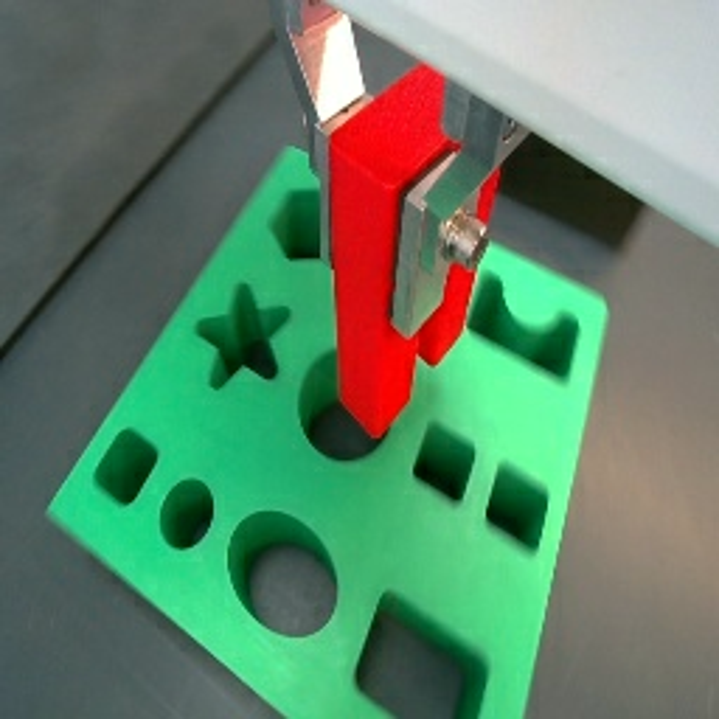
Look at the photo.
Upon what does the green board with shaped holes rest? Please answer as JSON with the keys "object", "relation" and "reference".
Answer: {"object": "green board", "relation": "on", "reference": "grey surface"}
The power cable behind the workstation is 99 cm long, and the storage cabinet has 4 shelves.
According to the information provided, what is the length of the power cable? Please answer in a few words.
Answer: It is 99 cm.
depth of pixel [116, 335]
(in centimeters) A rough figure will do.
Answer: roughly 32 centimeters
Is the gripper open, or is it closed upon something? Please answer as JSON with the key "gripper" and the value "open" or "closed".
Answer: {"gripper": "closed"}
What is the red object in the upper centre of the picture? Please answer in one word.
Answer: Block
